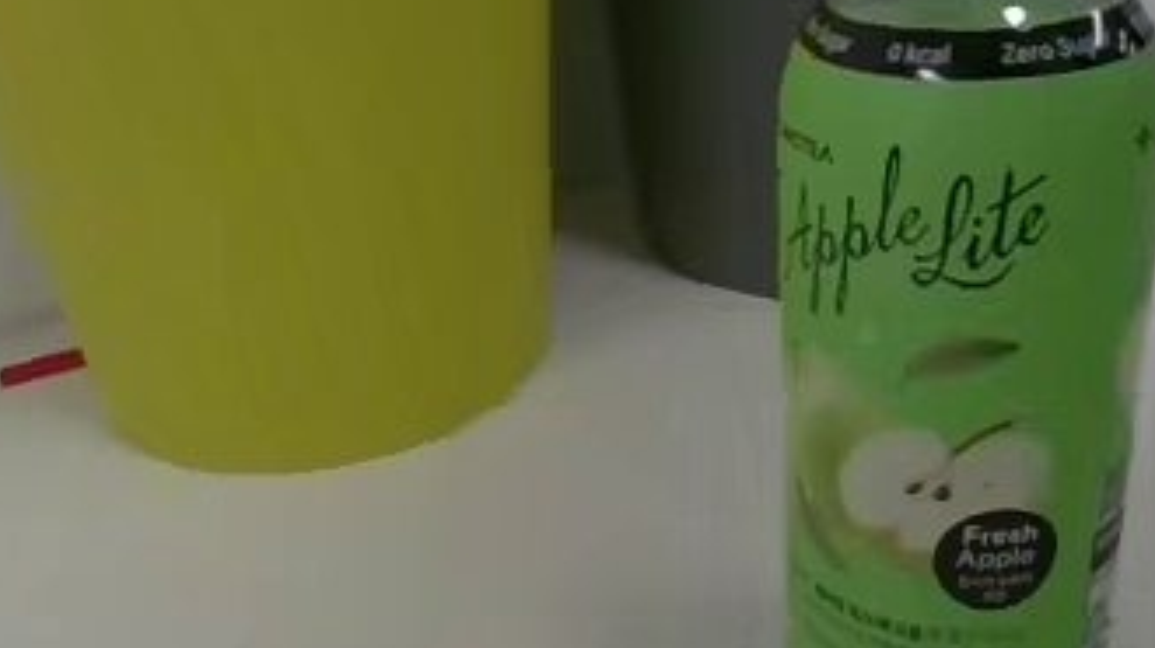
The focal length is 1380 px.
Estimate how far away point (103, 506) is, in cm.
42.0
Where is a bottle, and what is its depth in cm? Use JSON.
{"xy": [971, 176], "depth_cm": 19.9}
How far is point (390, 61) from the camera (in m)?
0.373
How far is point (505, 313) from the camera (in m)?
0.445
